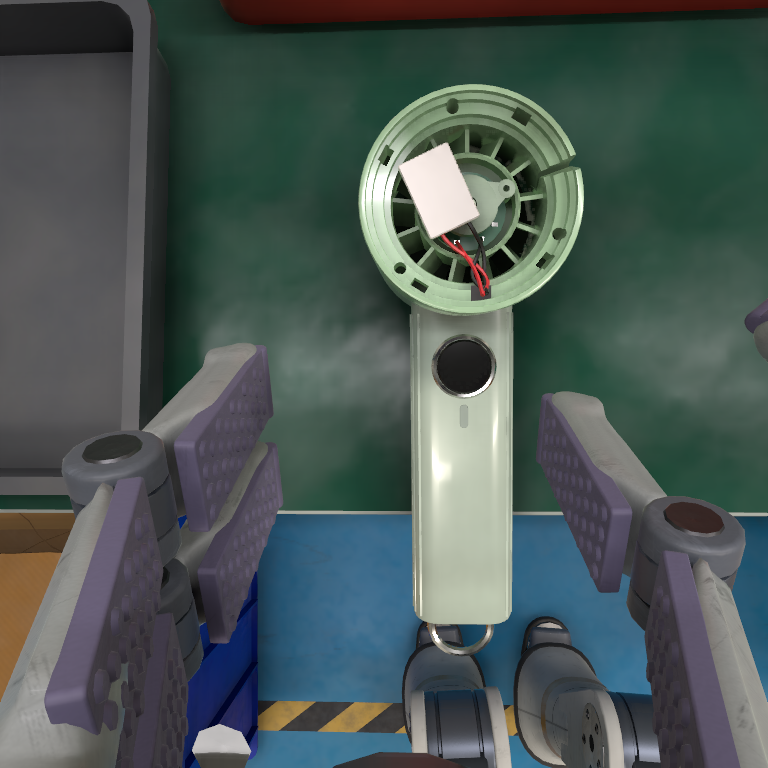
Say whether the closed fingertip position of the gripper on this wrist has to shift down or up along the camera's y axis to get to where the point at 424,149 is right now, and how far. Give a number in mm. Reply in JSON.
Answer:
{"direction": "up", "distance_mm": 87}

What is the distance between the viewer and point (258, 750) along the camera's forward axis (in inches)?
37.16

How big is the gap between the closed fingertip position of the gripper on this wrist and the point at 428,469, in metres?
0.062

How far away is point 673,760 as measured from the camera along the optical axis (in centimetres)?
6.9

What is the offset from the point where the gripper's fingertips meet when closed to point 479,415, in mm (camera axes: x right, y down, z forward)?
(26, -7, 57)

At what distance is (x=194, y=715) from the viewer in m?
0.699

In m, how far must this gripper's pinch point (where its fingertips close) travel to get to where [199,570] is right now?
0.049

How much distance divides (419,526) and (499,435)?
0.040 m

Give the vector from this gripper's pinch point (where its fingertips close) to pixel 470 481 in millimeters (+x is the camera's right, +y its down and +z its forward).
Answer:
(23, 15, 59)

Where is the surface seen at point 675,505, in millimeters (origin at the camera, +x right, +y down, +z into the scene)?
(47, 20, 96)

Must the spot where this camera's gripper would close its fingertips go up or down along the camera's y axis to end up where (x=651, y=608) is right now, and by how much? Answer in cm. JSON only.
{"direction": "down", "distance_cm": 1.8}

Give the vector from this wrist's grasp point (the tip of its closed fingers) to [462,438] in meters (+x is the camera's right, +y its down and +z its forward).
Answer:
(0.020, 0.001, 0.058)

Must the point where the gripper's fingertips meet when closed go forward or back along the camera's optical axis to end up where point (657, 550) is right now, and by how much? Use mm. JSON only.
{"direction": "back", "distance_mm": 40}

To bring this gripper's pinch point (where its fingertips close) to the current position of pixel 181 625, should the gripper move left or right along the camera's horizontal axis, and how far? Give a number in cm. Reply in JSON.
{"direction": "left", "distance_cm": 4.0}

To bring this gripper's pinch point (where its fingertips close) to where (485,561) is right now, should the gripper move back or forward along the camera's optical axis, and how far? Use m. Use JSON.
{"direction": "forward", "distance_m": 0.062}

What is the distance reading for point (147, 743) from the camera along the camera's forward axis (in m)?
0.076

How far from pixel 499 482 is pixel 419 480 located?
26 millimetres

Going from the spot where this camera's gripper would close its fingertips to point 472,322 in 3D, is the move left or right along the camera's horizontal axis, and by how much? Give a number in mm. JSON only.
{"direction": "right", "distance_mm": 23}

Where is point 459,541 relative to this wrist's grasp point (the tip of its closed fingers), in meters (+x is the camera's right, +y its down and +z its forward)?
(0.020, 0.035, 0.061)

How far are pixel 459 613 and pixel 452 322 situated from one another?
0.096 metres
